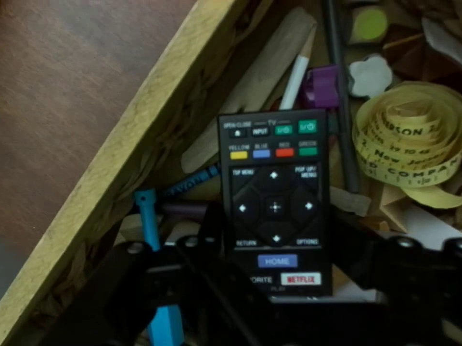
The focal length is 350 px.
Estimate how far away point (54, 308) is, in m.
0.213
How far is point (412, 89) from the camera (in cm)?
21.4
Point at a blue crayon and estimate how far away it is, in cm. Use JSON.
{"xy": [211, 172], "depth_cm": 24.7}
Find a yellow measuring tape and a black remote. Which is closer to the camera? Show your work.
Yellow measuring tape: pixel (414, 128), depth ≈ 20.2 cm
Black remote: pixel (275, 172), depth ≈ 15.3 cm
Depths: 15.3 < 20.2
Closer to the camera: black remote
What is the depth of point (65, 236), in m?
0.147
